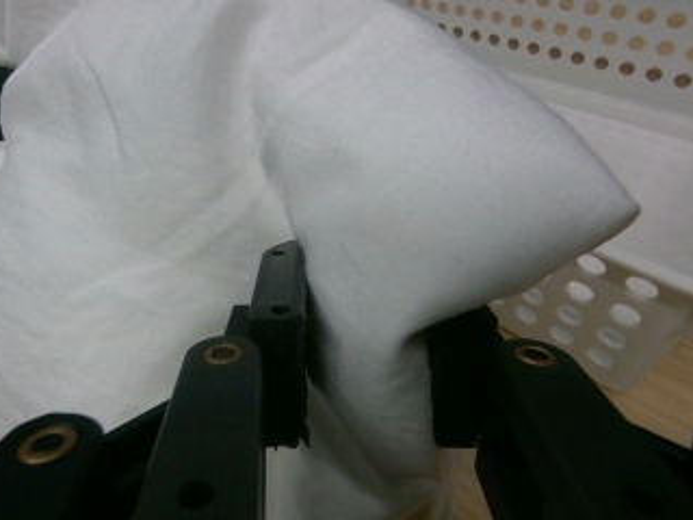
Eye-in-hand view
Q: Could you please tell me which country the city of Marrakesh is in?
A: Morocco
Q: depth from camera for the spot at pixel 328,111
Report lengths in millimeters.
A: I'd estimate 87 millimetres.
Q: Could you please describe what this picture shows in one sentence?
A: A black two-fingered gripper is holding a bunched-up piece of white fabric, with white perforated plastic, which looks like part of a basket, behind it and a bit of wood-look surface below.
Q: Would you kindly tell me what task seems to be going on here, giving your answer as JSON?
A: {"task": "handling laundry or cloth", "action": "gripping a piece of white fabric near a perforated plastic container"}
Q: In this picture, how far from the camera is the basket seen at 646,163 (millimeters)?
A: Roughly 280 millimetres.
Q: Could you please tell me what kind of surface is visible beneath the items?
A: A light brown, wood-look surface
